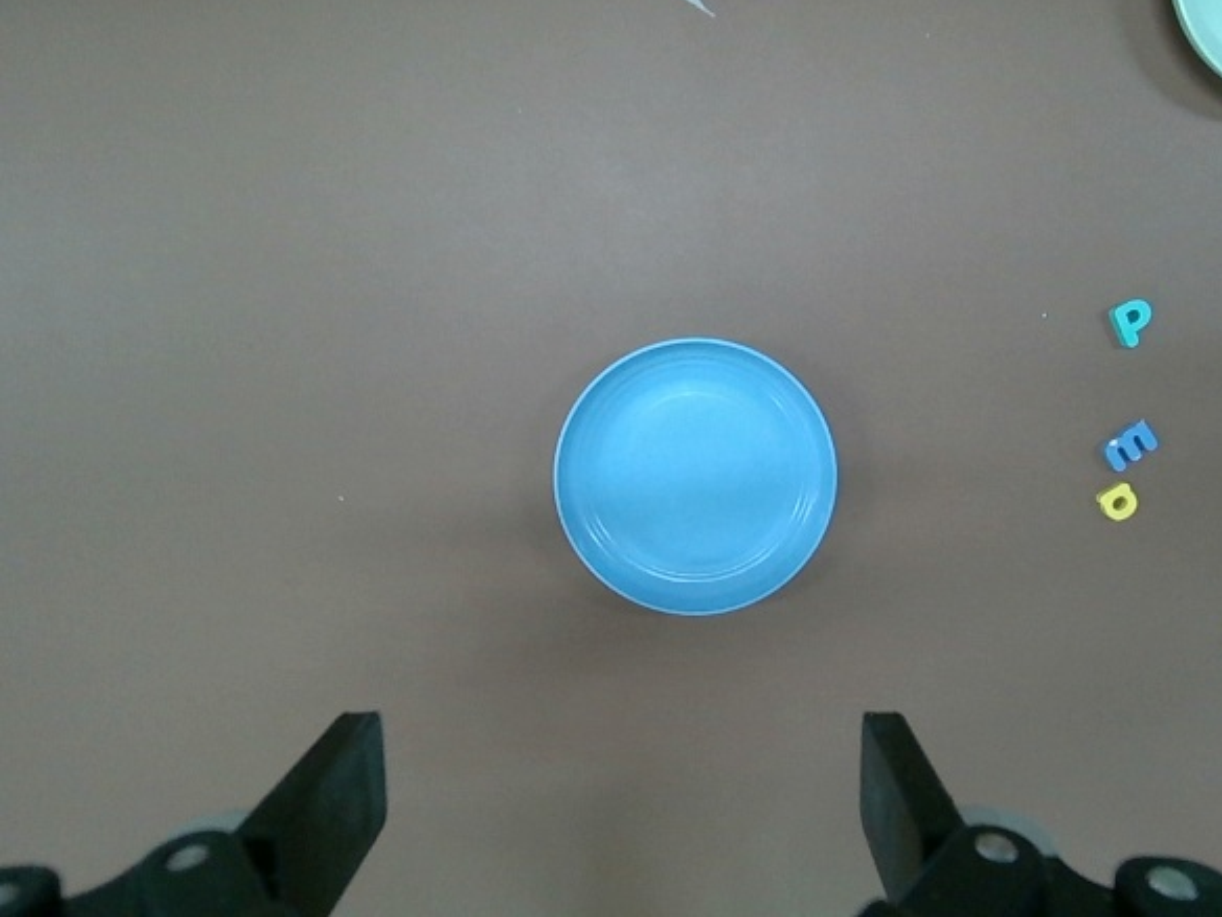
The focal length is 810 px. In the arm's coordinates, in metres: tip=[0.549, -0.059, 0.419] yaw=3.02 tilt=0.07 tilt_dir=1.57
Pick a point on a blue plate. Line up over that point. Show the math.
Blue plate: pixel (695, 465)
Spot straight below the gripper: (656, 418)
Gap right in the image ~ 0.026 m
Gap up in the image ~ -0.035 m
Image right, in the arm's axes = (cos(yaw), sin(yaw)) = (cos(3.02), sin(3.02)) = (-0.993, 0.121)
Image up, in the arm's axes = (-sin(yaw), cos(yaw)) = (-0.121, -0.993)
Move = gap right * image right + gap up * image up = 0.026 * (-0.993, 0.121) + (-0.035) * (-0.121, -0.993) = (-0.022, 0.038) m
New position = tip + move = (0.549, -0.059) + (-0.022, 0.038) = (0.527, -0.021) m
Length of the move = sqrt((-0.022)**2 + 0.038**2) = 0.044 m
Already lined up (within 0.02 m)? 0.044 >= 0.02, so no
